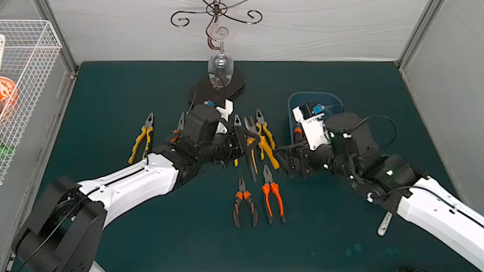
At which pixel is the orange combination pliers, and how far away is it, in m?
(268, 185), 0.929 m
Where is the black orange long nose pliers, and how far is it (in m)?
(243, 193), 0.920 m
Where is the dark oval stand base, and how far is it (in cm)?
(237, 79), 116.6 cm
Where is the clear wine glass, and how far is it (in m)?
(220, 68), 0.982 m
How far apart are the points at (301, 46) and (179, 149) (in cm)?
71.2
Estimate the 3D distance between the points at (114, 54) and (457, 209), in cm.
108.5
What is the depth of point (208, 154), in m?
0.72
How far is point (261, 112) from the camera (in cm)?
109.2
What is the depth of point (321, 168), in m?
0.66
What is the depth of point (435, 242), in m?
0.51
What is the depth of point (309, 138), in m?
0.69
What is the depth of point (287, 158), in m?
0.69
